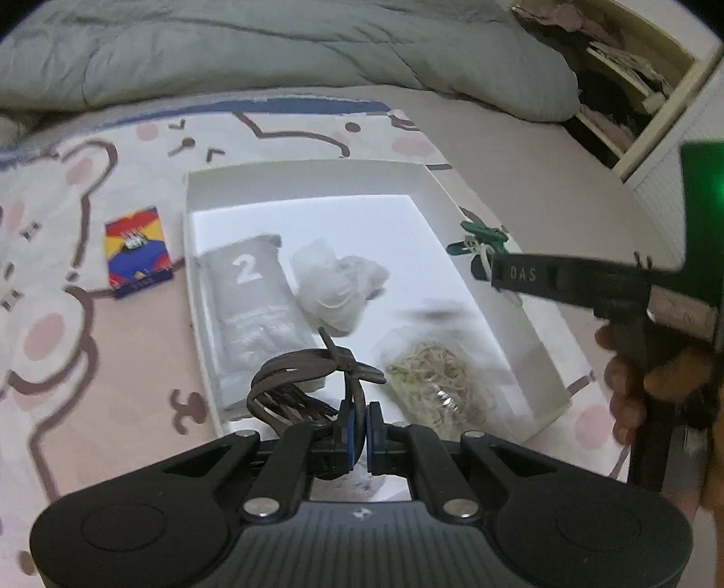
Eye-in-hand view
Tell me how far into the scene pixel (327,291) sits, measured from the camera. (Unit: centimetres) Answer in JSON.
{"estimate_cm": 26.3}
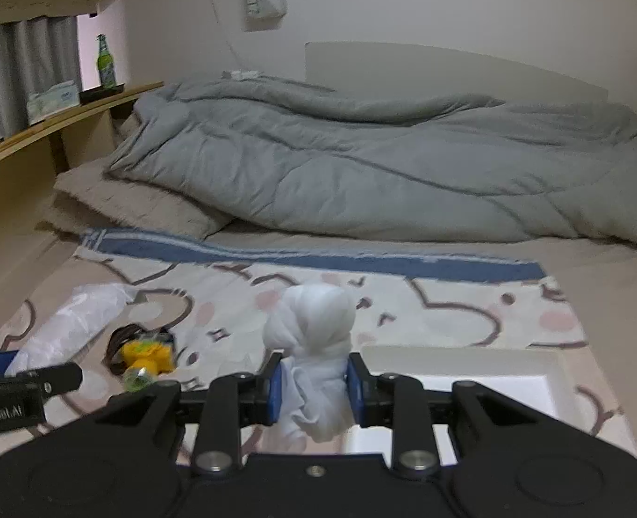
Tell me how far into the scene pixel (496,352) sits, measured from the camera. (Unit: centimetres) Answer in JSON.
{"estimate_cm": 38.2}
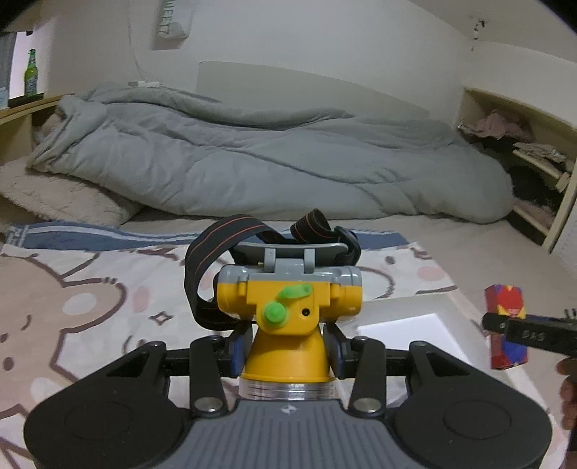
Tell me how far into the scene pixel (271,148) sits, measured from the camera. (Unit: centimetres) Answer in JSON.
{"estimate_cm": 68.3}
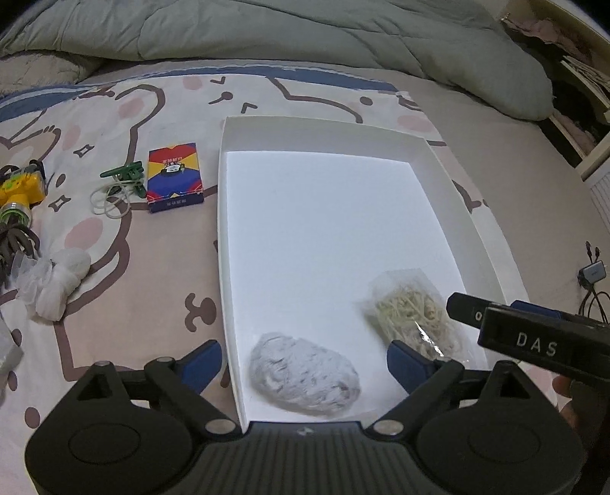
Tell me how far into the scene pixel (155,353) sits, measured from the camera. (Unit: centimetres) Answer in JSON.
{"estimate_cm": 20.1}
